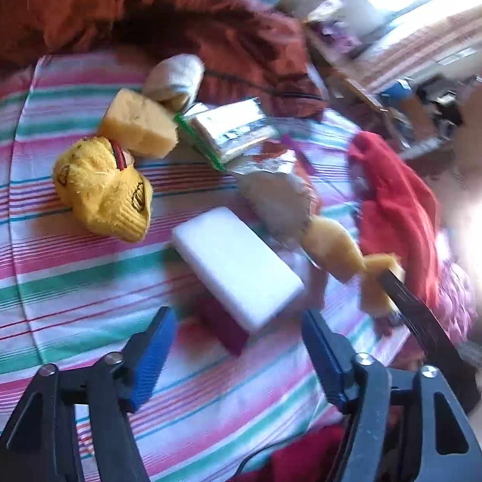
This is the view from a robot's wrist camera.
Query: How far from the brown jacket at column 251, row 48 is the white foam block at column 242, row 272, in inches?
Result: 11 in
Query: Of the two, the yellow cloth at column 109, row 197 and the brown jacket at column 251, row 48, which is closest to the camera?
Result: the yellow cloth
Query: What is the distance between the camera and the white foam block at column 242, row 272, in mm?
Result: 173 mm
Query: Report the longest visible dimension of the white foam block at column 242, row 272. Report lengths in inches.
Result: 4 in
